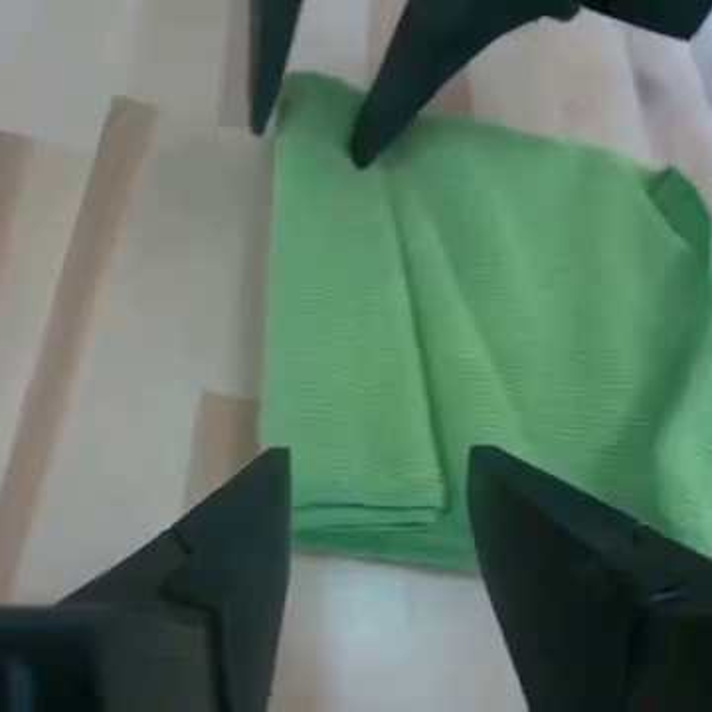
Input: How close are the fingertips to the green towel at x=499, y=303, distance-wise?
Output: Approximately 120 mm.
